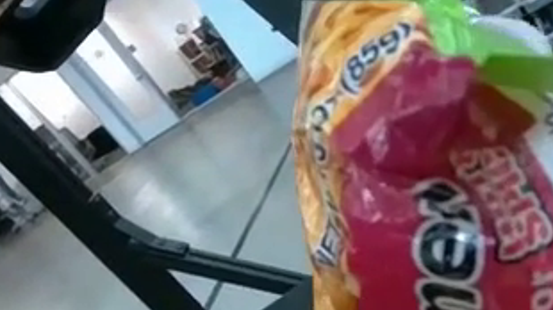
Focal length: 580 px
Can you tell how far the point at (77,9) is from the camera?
0.188 m
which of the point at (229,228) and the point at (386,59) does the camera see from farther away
the point at (229,228)
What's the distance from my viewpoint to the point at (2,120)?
0.590 m
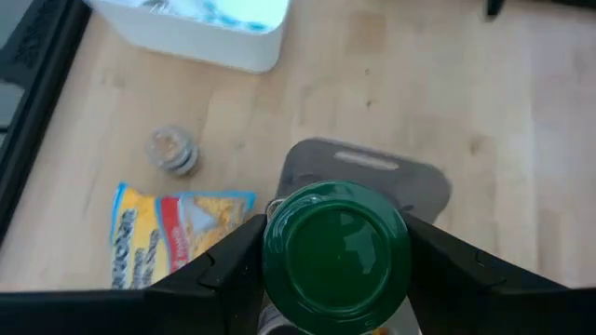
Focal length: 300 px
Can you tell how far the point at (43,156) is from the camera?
0.305 m
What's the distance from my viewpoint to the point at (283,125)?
0.332 m
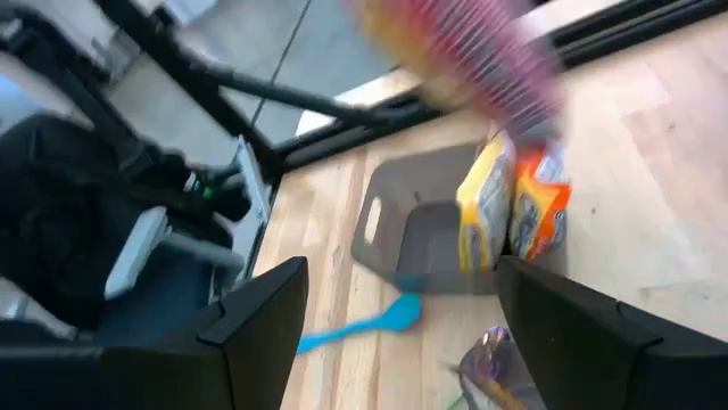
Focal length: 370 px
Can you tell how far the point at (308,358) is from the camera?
0.417 m
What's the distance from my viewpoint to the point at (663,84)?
0.395 m
